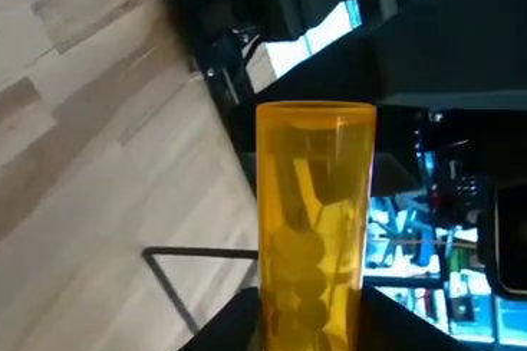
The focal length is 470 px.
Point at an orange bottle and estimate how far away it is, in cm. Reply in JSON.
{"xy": [313, 248], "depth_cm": 9.1}
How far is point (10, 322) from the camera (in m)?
0.362
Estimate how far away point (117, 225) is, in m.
0.458
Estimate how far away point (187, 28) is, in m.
0.538
